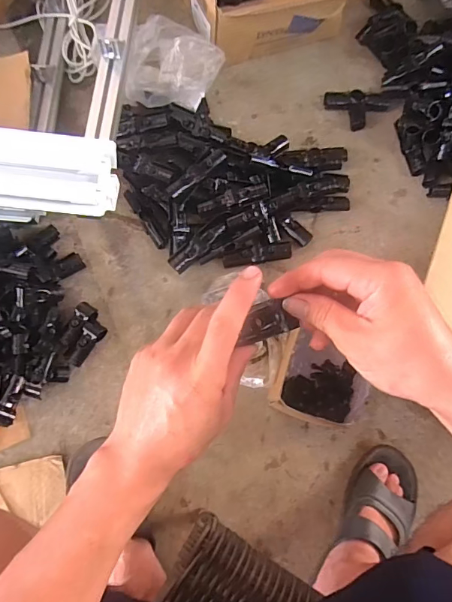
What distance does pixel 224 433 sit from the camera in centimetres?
71.8

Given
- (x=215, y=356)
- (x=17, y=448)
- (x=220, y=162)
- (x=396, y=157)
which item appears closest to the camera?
(x=215, y=356)

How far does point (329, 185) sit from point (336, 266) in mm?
600

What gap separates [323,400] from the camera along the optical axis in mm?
705

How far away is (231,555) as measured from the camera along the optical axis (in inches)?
19.14

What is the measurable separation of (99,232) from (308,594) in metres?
0.673

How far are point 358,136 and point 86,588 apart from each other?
3.026 ft

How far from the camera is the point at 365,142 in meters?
0.914

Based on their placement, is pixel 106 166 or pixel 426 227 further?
pixel 426 227

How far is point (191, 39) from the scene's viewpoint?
0.875 meters

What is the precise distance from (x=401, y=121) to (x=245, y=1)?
0.431 meters

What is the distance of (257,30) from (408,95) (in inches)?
14.17

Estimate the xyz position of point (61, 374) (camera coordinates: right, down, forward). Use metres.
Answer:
(-0.286, 0.128, 0.729)

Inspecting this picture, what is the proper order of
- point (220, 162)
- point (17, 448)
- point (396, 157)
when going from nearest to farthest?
point (17, 448) < point (220, 162) < point (396, 157)

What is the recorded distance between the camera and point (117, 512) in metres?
0.293

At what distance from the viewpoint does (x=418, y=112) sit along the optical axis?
89.7 centimetres

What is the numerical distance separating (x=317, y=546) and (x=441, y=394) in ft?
1.735

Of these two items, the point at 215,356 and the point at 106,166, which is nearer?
the point at 215,356

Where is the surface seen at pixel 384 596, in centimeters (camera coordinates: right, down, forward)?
(14.9, 27.7, 39.3)

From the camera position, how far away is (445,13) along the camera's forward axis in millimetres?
1009

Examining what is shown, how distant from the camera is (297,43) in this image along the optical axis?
39.18 inches

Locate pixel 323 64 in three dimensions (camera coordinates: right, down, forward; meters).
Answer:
(0.226, -0.551, 0.974)

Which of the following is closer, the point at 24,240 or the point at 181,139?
the point at 24,240
